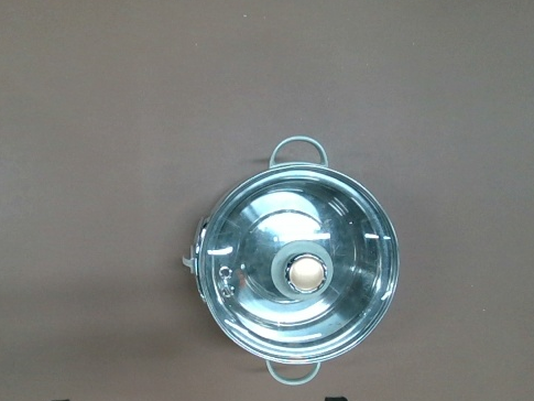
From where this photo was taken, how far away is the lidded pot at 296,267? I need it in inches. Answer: Approx. 20 in.
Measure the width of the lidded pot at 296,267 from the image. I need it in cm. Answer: Approx. 27 cm.
